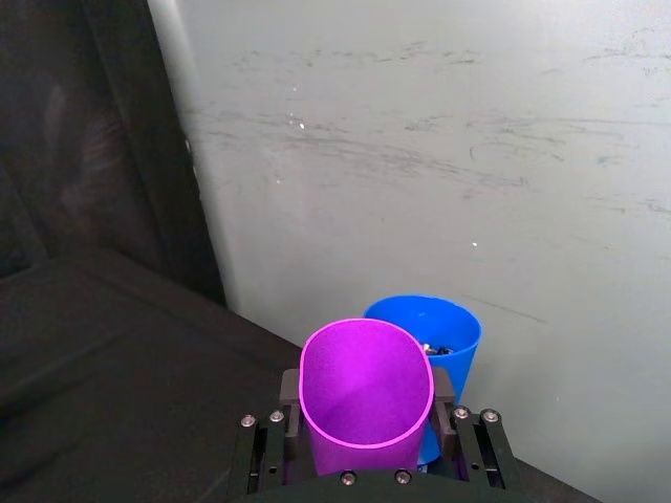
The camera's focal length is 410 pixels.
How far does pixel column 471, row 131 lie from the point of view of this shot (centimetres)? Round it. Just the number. 51
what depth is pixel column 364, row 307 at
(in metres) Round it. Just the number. 0.79
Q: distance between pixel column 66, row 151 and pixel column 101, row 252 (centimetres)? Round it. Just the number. 18
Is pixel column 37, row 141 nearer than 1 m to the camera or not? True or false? True.
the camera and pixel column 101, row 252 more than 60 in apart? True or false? False.
